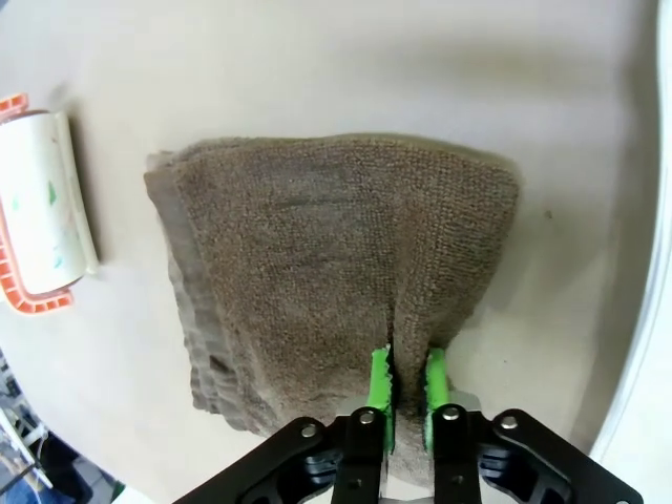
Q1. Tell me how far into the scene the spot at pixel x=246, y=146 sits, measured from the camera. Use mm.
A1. around 146 mm

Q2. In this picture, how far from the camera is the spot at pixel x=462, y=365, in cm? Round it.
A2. around 15 cm

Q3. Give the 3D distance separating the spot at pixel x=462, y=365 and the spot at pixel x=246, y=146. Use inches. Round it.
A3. around 5 in

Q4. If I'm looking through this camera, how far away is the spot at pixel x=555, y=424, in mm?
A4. around 143 mm

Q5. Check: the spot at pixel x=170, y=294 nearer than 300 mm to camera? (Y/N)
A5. Y

